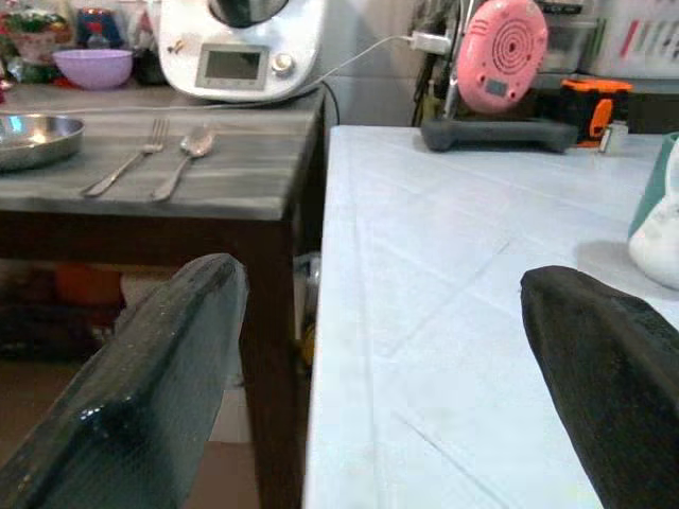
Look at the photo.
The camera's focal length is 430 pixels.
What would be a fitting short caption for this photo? Robot gripper facing cluttered tables
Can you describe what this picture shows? Two dark gripper fingers reach toward a white-topped table and a grey-topped one, with cutlery, a metal dish and various household items on them.
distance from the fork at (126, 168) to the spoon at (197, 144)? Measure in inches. 3.4 inches
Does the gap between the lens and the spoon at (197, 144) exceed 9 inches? yes
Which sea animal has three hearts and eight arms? The octopus has three hearts and eight arms.
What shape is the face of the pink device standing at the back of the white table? A rounded oval
